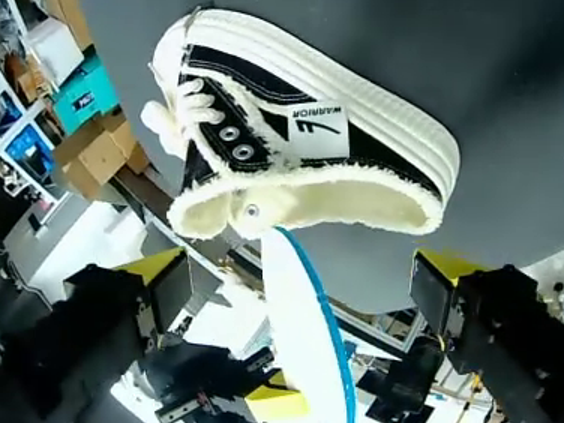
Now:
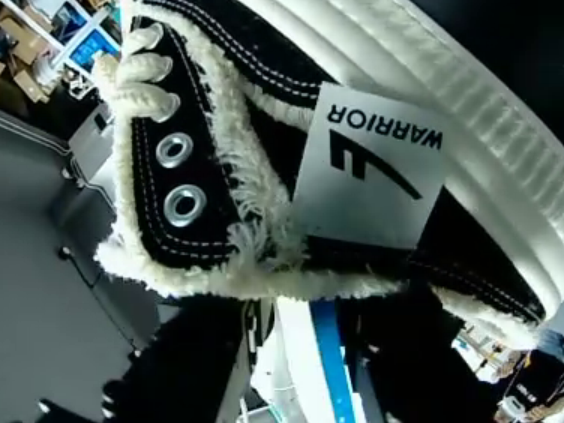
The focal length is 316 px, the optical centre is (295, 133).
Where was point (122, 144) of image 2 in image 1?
[197, 134]
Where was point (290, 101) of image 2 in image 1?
[283, 104]
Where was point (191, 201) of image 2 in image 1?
[245, 151]
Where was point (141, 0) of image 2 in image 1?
[187, 65]
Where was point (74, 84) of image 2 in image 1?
[8, 180]
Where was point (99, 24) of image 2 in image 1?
[34, 119]
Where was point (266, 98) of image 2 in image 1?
[269, 105]
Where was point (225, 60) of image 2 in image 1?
[246, 91]
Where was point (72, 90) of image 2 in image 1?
[7, 186]
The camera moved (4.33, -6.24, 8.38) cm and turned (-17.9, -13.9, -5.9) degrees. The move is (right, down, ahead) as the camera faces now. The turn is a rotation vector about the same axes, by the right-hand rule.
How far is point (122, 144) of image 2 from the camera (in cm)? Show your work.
Same point in image 1: (197, 134)
Lens distortion: too large to triangulate
Depth: about 9.1 cm
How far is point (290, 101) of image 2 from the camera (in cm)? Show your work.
Same point in image 1: (283, 104)
Lens distortion: small
With the camera's turn undone = (283, 104) rotated by (17.9, 13.9, 5.9) degrees = (372, -1)
Parallax in y = -1 - 101 = -102 px
Pixels from centre = -1 - 133 = -134 px
Depth = (focal length * move down - pixels from centre * move ahead) / parallax = (316 * (-6.24) - (-134) * 8.38) / (-102) = (-1971.84 - (-1122.92)) / (-102) = -848.92 / (-102) = 8.3 cm
